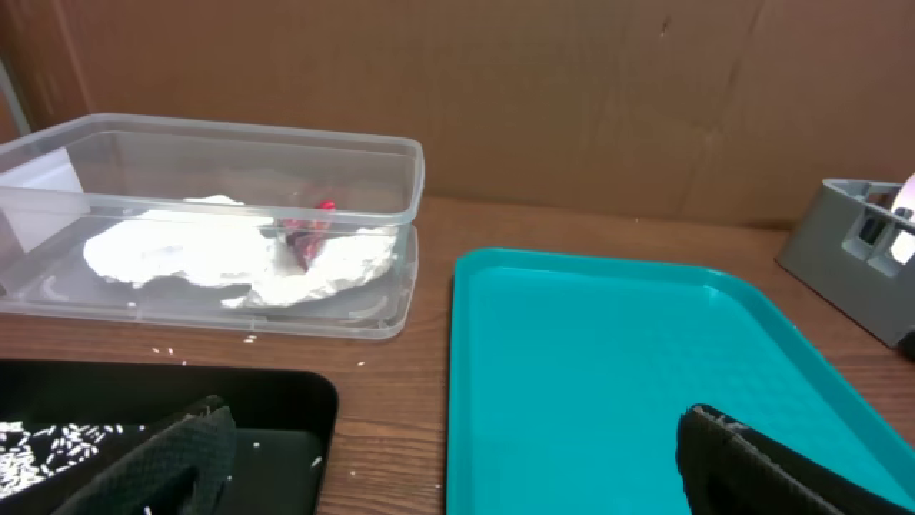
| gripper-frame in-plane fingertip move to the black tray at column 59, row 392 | left: 22.5 centimeters; down: 10.9 centimeters |
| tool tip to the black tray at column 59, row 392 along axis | 12.8 centimeters |
